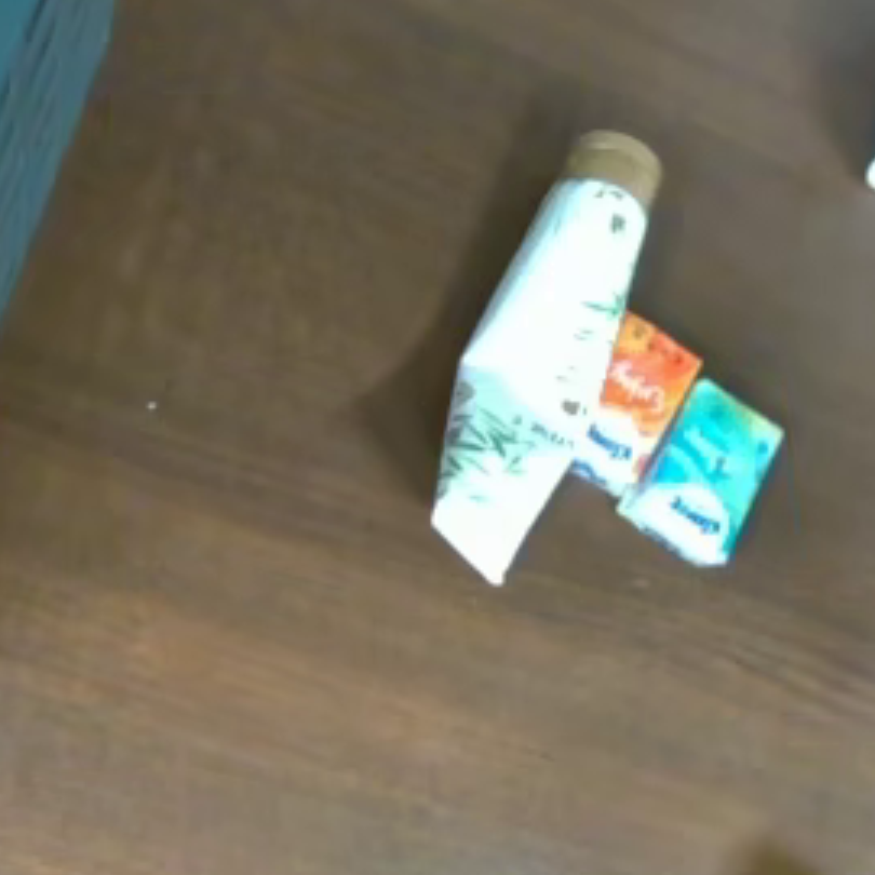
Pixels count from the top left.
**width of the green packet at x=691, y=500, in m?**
0.050

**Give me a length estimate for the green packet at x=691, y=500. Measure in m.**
0.078

